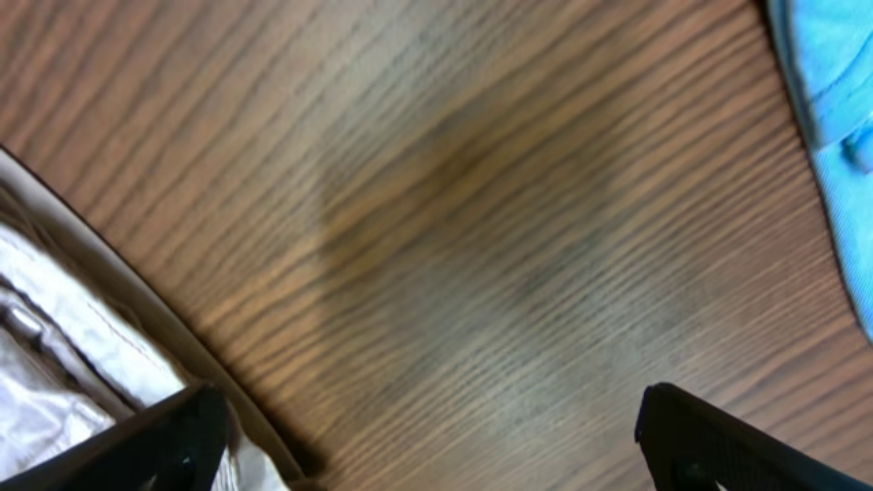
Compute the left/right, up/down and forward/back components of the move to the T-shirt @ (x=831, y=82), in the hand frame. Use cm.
12.5cm right, 6.0cm up, 7.6cm forward.
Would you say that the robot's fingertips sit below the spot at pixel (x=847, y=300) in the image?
Yes.
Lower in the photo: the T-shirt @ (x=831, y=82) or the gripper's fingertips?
The gripper's fingertips.
